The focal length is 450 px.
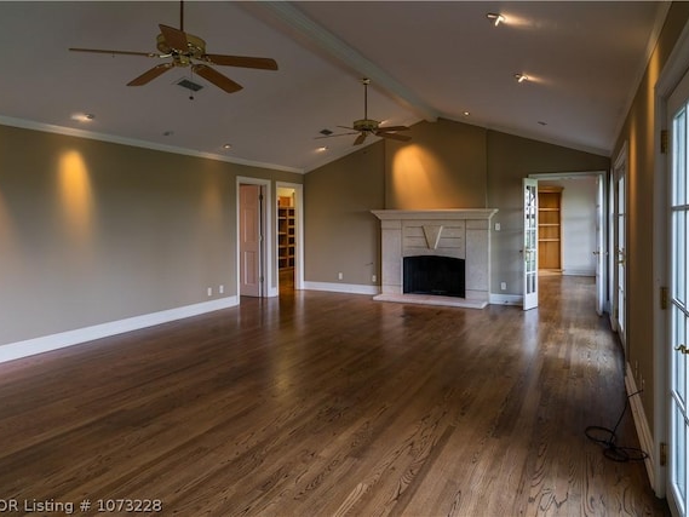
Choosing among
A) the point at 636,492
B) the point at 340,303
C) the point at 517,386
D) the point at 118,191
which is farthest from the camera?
the point at 340,303

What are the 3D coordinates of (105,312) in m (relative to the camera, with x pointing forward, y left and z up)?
(5.82, 3.12, -0.71)

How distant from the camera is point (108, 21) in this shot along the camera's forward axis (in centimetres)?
357

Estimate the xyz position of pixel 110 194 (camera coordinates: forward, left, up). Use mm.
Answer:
(5844, 3067, 841)

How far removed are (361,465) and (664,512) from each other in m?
1.51

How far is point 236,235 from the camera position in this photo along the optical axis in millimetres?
8082

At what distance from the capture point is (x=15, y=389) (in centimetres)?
394

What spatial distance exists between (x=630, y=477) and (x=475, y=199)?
619cm

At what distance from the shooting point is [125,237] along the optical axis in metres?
6.04

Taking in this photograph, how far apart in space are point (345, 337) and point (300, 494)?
3.43 meters

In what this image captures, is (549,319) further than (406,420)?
Yes

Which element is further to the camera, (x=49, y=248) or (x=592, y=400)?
(x=49, y=248)

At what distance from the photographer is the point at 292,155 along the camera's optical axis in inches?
342

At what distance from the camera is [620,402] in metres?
3.59

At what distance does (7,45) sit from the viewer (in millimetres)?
3566

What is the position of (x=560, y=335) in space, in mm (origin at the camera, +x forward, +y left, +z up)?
(5784, -2728, -983)

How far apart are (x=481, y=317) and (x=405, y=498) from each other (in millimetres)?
4970

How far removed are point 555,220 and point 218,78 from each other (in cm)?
1211

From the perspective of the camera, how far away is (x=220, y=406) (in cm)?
356

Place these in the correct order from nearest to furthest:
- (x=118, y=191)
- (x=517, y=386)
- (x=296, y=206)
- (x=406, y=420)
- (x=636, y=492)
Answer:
(x=636, y=492) < (x=406, y=420) < (x=517, y=386) < (x=118, y=191) < (x=296, y=206)

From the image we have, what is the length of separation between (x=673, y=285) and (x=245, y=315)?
602 centimetres

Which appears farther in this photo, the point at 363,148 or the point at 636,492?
the point at 363,148

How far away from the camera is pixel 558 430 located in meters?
3.12
